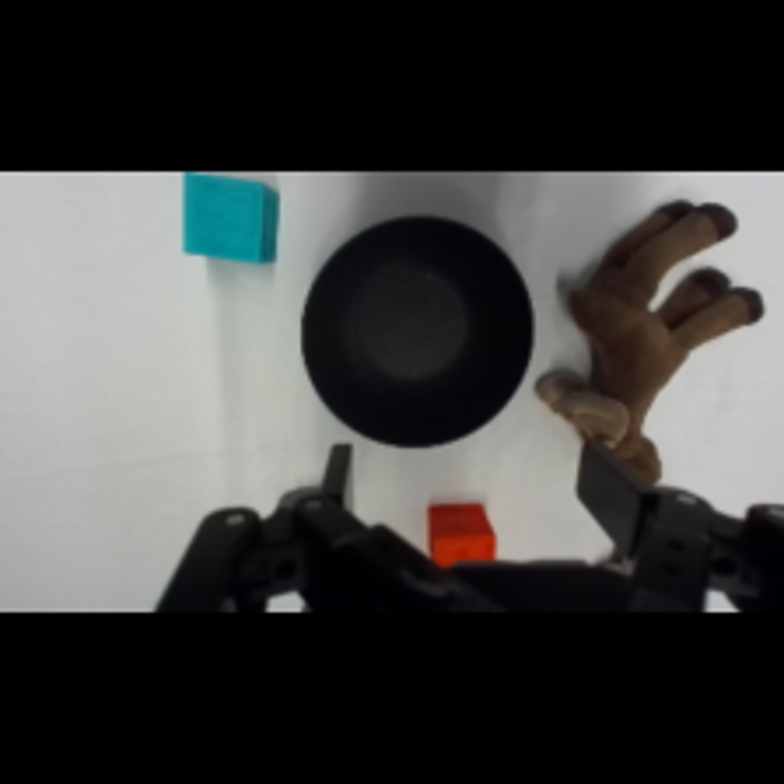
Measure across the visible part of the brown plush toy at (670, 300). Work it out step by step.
Real size: about 19.7 cm
Edge pixels: (586, 434), (726, 212)
Size in pixels = sqrt((726 - 586)^2 + (434 - 212)^2) = 262 px
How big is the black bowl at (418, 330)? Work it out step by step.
Real size: about 17.7 cm
Edge pixels: (416, 218), (416, 446)
Size in pixels = 446 - 218 = 228 px
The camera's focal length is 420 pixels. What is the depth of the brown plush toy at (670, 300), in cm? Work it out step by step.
Depth = focal length * real size / size in pixels = 420 * 19.7 / 262 = 31.6 cm
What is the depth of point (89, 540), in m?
0.443
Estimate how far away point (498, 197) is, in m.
0.354
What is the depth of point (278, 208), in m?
0.351
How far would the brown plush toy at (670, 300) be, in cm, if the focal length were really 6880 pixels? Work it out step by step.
Depth = focal length * real size / size in pixels = 6880 * 19.7 / 262 = 517.3 cm
